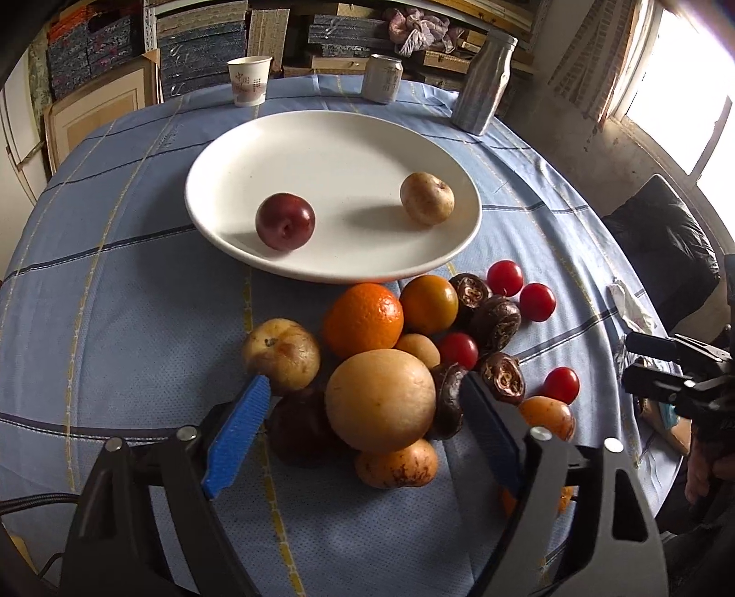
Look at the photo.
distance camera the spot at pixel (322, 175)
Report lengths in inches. 9.8 in
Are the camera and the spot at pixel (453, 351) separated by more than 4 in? yes
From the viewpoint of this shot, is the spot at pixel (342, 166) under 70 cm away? yes
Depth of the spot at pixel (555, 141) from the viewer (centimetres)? 111.5 cm
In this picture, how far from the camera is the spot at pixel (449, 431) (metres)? 0.130 m
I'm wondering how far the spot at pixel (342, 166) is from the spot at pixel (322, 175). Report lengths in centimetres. 2.8 cm
